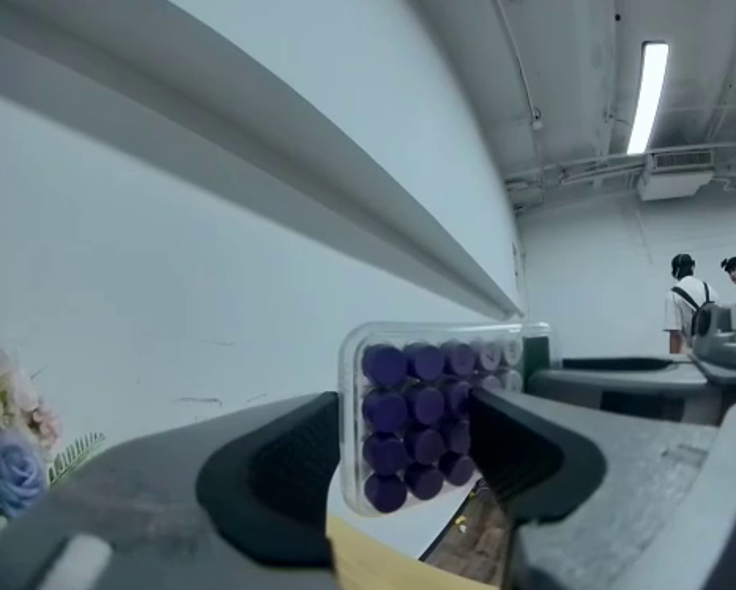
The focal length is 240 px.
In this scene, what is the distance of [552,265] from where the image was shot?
254.1 centimetres

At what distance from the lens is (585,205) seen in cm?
225.3

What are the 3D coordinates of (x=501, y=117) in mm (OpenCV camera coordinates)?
(1147, -1551, 1535)

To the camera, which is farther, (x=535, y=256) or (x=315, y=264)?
(x=535, y=256)

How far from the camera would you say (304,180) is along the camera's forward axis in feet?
1.64

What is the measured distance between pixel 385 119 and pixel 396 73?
0.26 meters

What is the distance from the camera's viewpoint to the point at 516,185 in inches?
90.28

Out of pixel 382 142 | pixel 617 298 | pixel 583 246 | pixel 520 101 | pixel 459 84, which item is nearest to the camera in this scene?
pixel 382 142

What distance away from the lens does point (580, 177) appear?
188.2 centimetres

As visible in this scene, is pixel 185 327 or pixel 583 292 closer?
pixel 185 327

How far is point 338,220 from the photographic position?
1.897 feet

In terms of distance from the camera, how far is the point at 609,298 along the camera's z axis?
2051 millimetres

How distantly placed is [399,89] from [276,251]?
0.58 m

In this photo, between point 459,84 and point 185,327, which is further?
point 459,84

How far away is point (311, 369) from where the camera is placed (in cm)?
50.6

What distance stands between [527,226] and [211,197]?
11.655ft

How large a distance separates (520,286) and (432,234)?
2.25 metres

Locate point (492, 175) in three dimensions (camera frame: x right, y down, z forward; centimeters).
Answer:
(101.6, -97.7, 163.8)

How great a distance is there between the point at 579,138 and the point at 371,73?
2.69 metres

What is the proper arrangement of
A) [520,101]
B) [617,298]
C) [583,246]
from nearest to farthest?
[520,101]
[617,298]
[583,246]

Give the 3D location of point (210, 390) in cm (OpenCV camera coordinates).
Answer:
(-25.9, 15.9, 35.3)

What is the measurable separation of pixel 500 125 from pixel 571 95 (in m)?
0.75

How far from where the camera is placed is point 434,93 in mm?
773
